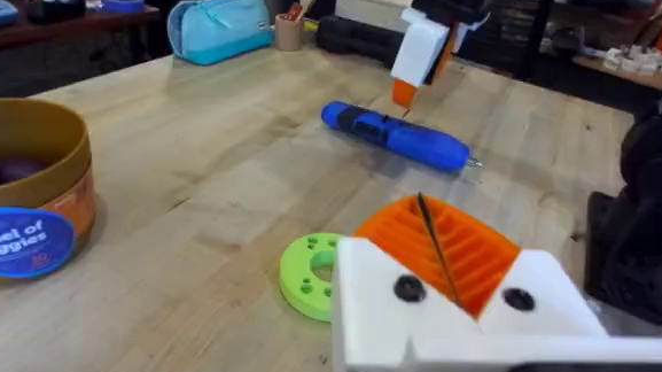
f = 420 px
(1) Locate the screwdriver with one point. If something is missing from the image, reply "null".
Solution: <396, 136>
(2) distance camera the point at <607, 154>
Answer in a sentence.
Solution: The point at <607, 154> sits about 65.6 centimeters away.
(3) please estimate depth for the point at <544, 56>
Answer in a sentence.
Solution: The point at <544, 56> sits about 156.7 centimeters away.
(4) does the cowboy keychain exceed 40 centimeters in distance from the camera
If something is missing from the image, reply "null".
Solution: null
